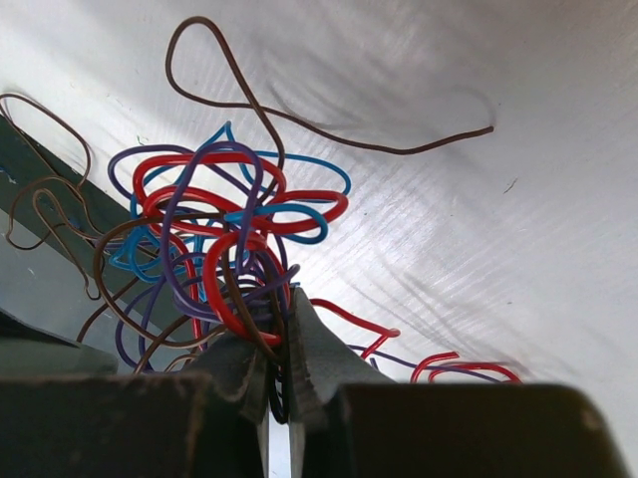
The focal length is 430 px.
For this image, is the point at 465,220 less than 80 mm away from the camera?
no
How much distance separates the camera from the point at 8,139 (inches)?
11.0
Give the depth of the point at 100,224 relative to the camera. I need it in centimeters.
29.8
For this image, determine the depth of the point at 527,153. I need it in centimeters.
14.4
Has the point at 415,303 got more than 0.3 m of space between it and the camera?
no
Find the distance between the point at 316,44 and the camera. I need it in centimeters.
14.8
